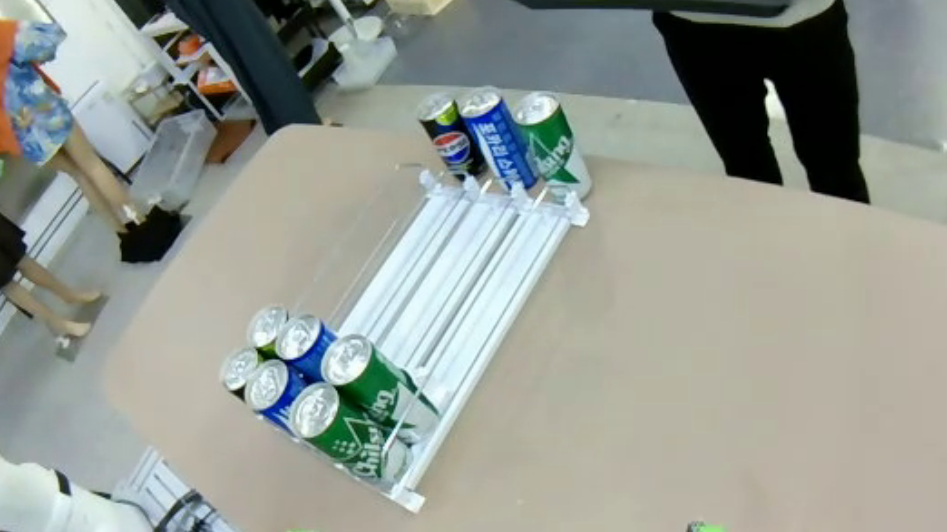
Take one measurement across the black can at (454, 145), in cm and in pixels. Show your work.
True size ≈ 11.0 cm
Endpoints: (430, 97), (469, 173)
Size in the image = √((469 - 430)² + (173 - 97)²) = 85 px
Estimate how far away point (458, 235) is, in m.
0.797
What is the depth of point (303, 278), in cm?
88.4
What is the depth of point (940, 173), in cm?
159.4
